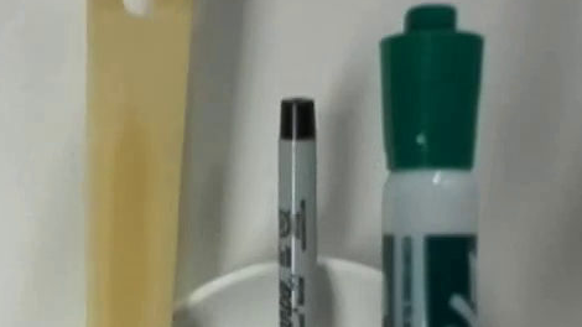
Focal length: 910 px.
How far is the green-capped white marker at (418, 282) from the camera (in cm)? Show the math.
True size: about 1.5 cm
Opposite edges: (385, 282), (474, 282)
Size in pixels = 474 - 385 = 89 px
Depth = focal length * true size / size in pixels = 910 * 1.5 / 89 = 15.3 cm
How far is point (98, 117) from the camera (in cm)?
20.8
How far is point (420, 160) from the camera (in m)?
0.156
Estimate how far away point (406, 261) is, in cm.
15.9
